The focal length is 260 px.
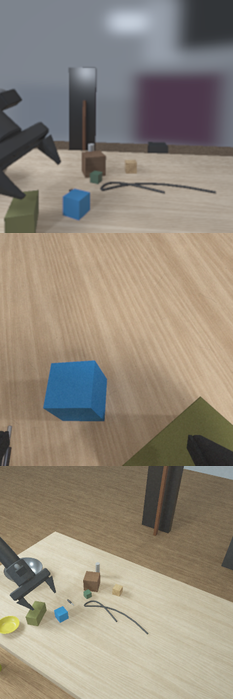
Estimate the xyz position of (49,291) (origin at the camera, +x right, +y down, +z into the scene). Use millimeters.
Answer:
(-79, -69, 298)

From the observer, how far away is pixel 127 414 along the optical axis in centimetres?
20.6

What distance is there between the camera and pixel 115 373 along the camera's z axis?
227 millimetres

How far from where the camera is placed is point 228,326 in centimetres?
22.5

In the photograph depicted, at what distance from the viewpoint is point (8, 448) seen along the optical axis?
207 millimetres

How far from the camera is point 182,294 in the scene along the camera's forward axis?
0.252 metres

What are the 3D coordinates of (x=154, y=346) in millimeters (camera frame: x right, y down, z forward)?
(34, -2, 231)

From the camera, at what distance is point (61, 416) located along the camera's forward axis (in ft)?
0.665

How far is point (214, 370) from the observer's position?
0.209 metres

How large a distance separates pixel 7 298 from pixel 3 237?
0.137 m

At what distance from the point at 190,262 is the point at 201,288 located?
0.037 meters

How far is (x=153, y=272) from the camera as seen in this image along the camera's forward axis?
0.901 feet

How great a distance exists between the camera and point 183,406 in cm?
20.0

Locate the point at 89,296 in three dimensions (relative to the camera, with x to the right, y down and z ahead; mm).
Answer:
(-30, -58, 279)
